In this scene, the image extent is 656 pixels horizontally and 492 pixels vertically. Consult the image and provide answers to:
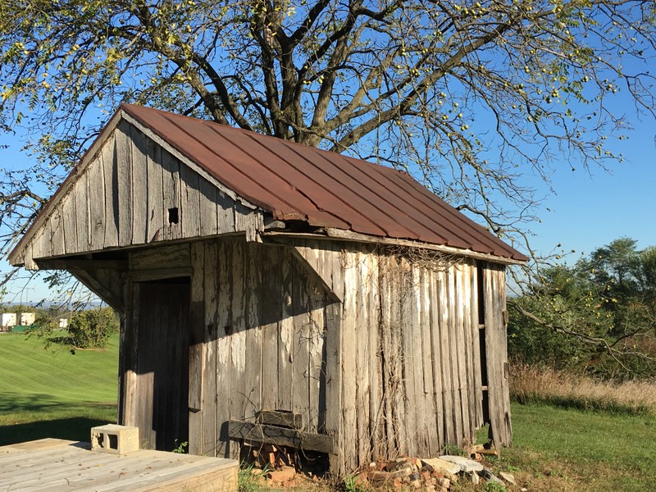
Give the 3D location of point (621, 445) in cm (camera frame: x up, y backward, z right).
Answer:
(-326, -1118, 481)

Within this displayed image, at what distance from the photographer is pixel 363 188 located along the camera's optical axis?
899 centimetres

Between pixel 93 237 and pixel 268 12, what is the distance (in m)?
7.27

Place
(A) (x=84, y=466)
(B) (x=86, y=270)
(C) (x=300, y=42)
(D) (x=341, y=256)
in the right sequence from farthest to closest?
1. (C) (x=300, y=42)
2. (B) (x=86, y=270)
3. (D) (x=341, y=256)
4. (A) (x=84, y=466)

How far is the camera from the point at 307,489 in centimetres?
667

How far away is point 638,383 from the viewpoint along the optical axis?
18.9 meters

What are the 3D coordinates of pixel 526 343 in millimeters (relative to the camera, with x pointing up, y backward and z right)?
(-3106, -21672, 6303)

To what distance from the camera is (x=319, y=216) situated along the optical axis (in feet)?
20.6

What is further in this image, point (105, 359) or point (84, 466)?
point (105, 359)

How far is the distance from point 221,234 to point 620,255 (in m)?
47.9

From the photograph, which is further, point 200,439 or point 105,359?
point 105,359

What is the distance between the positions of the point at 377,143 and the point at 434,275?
20.8 feet

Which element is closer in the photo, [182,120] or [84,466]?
[84,466]

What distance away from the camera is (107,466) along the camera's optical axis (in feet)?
18.8

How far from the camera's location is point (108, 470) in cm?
554

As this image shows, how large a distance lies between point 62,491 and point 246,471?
2.26 meters

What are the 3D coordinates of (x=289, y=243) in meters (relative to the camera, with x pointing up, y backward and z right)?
(0.03, -6.41, -0.36)

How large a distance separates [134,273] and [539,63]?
8.03 m

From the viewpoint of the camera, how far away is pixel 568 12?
40.1ft

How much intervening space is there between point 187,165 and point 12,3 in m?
8.08

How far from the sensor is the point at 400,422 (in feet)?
25.3

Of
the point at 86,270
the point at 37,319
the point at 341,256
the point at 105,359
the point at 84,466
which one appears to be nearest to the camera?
the point at 84,466

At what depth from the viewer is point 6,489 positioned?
4.95 metres
